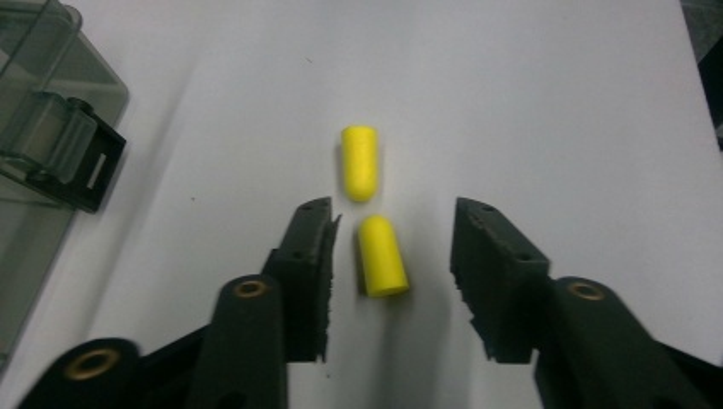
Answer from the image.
Point to the box. Answer: 43,145
